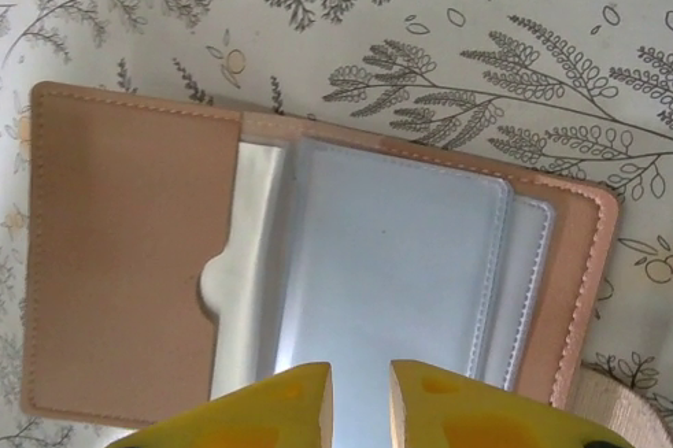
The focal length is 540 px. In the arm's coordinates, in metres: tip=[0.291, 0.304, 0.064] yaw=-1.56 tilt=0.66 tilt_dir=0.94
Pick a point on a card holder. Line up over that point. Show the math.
Card holder: at (392, 267)
Where the gripper would land: (459, 315)
Offset right in the image ≈ -0.018 m
Offset up in the image ≈ 0.010 m
Image right, in the arm's axes = (cos(yaw), sin(yaw)) = (cos(-1.56), sin(-1.56)) = (0.011, -1.000)
Image up, in the arm's axes = (-sin(yaw), cos(yaw)) = (1.000, 0.011)
Move = offset right · image right + offset up · image up = -0.018 · (0.011, -1.000) + 0.010 · (1.000, 0.011) = (0.010, 0.018) m
Goal = tip + move = (0.291, 0.304) + (0.010, 0.018) = (0.301, 0.322) m
Length of the move = √(0.010² + 0.018²) = 0.021 m
Already lined up (within 0.02 m)? 0.021 ≥ 0.02, so no
